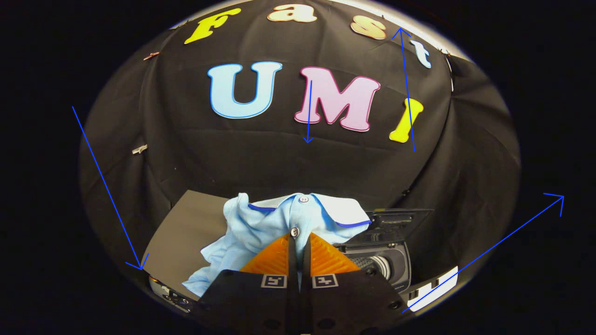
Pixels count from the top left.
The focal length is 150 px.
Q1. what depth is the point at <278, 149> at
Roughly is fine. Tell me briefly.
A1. Depth: 71 centimetres.

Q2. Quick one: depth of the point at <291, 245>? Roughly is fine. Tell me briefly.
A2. Somewhere near 12 centimetres.

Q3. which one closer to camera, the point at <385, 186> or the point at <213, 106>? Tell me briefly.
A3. The point at <213, 106>, I think.

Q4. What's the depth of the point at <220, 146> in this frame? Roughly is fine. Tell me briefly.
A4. The point at <220, 146> sits about 67 centimetres away.

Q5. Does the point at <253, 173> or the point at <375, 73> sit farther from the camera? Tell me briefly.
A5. It would be the point at <253, 173>.

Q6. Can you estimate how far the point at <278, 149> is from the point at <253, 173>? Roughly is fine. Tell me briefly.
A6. That's roughly 21 centimetres.

